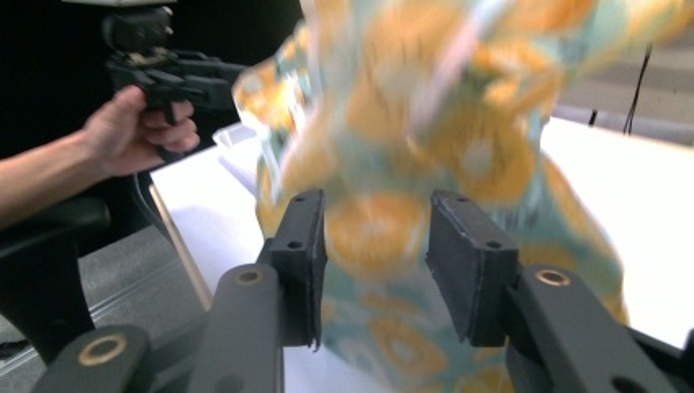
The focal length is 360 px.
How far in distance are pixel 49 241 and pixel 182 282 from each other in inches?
42.40

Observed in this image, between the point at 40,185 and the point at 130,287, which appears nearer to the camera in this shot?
the point at 40,185

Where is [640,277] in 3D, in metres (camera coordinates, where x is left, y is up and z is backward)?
(-0.250, -0.068, -0.299)

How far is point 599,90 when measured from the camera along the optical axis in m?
1.353

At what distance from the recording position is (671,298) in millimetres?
279

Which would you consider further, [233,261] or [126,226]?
[126,226]

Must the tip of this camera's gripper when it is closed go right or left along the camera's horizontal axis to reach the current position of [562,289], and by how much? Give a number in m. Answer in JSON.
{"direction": "right", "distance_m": 0.031}

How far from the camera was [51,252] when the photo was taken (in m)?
0.430

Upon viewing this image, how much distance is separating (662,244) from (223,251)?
447 millimetres

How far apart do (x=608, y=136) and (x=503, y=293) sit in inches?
20.98

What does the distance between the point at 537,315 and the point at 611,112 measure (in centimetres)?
166.5

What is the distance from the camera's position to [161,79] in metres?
0.316

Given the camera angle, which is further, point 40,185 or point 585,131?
point 585,131

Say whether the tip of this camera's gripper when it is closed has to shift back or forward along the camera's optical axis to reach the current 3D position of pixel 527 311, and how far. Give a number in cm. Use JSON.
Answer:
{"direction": "back", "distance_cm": 4.7}

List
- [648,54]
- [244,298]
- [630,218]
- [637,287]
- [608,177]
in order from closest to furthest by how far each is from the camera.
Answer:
[244,298] → [637,287] → [630,218] → [608,177] → [648,54]

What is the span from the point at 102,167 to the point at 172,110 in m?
0.105

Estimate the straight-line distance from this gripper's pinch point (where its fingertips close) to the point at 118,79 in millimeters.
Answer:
320

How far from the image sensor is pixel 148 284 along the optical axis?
56.41 inches

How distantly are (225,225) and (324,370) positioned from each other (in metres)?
0.258

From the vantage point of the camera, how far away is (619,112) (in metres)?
1.334

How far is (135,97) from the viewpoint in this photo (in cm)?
31.6

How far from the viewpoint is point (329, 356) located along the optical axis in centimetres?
28.3

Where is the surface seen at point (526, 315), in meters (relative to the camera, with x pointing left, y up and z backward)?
(-0.033, -0.022, -0.065)

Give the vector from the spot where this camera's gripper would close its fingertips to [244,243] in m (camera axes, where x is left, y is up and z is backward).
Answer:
(0.131, -0.047, -0.318)

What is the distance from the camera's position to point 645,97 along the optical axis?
126.3 cm

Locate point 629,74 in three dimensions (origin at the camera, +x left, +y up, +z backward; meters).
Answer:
(-1.018, 0.440, -1.264)

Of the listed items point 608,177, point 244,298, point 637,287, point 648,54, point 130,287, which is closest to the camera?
point 244,298
